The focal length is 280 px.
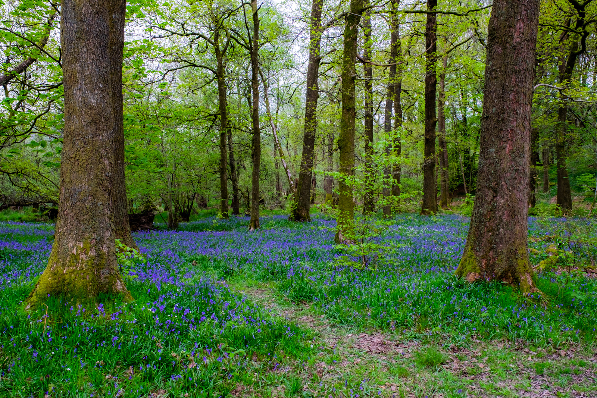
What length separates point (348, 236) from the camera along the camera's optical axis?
5.61 meters

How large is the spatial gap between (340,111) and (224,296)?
12.3 m

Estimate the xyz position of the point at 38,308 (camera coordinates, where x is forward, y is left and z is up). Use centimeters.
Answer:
(308, 285, -120)

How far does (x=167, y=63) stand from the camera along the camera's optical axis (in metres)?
13.7

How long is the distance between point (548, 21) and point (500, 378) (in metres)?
15.4

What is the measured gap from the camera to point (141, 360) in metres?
2.64

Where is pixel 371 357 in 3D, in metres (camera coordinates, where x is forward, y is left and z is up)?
(3.21, -0.83, -1.82)

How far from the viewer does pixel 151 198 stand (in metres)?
13.4

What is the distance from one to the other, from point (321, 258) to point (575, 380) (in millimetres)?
4642

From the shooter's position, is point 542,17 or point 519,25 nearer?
point 519,25

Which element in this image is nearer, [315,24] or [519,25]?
[519,25]

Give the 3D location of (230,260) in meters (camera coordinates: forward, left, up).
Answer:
(6.87, 1.67, -1.50)

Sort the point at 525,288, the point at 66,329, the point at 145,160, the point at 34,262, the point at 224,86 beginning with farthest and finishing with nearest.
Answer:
the point at 224,86 → the point at 145,160 → the point at 34,262 → the point at 525,288 → the point at 66,329

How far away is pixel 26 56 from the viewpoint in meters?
8.80

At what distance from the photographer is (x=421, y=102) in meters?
21.6

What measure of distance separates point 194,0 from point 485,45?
9.75 m

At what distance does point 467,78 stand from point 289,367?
48.5ft

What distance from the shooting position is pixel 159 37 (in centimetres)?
1130

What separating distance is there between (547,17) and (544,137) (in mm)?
9732

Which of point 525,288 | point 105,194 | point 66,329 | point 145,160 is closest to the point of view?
point 66,329

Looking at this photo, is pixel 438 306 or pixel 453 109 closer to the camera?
pixel 438 306

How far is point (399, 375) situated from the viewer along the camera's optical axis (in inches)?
114

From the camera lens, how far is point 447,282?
15.1ft
